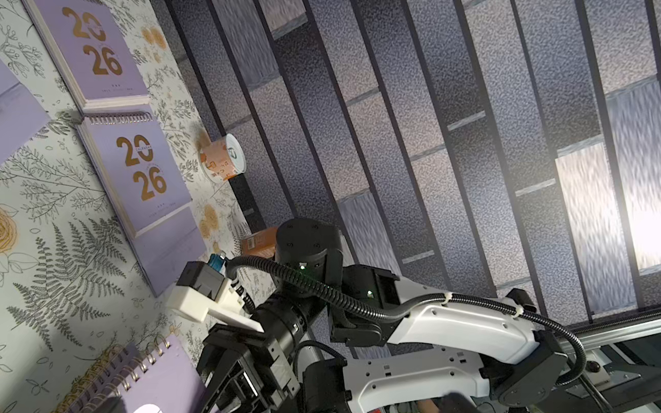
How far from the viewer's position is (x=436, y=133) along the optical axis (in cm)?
74.8

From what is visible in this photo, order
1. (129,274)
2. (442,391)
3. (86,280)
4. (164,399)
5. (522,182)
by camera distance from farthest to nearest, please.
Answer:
1. (522,182)
2. (442,391)
3. (129,274)
4. (86,280)
5. (164,399)

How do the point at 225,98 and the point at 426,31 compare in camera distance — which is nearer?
the point at 426,31

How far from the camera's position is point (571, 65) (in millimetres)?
707

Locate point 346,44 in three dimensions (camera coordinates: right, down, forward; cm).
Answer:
(2.7, -30.5, 71.4)

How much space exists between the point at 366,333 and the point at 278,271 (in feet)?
0.385

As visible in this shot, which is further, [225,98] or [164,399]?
[225,98]

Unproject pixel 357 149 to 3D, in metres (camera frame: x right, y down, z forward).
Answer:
(0.053, -0.114, 0.763)

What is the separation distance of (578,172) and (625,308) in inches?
12.08

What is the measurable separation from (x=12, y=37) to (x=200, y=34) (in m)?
0.449

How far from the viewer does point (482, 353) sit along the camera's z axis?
0.462 meters

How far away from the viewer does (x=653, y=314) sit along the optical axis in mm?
816

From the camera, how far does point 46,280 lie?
0.272m

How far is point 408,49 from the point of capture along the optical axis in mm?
712

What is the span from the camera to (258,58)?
728 millimetres

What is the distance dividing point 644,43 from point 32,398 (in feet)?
3.217

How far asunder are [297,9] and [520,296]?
0.612 m

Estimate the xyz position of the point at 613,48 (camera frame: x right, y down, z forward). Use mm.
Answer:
(490, -260, 697)

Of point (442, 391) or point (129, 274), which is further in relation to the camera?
point (442, 391)

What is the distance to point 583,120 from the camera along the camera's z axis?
73.0cm

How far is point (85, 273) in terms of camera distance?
314 mm

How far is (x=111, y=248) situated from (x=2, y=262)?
115 mm

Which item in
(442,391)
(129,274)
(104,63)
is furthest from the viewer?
(442,391)
